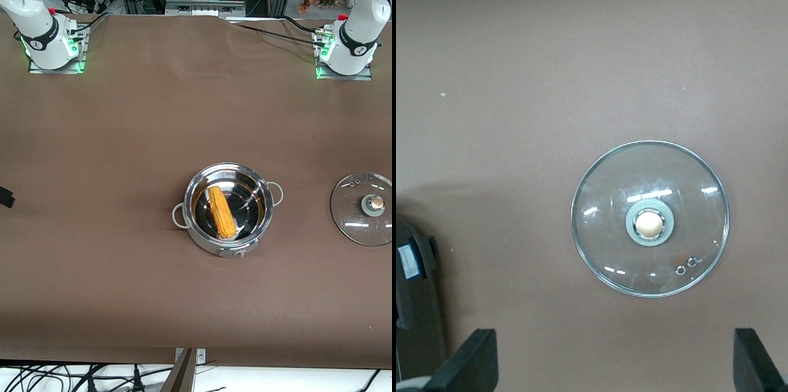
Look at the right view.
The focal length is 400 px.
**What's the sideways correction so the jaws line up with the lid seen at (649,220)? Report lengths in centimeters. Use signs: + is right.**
2.0

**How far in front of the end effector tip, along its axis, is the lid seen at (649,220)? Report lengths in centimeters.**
39.1

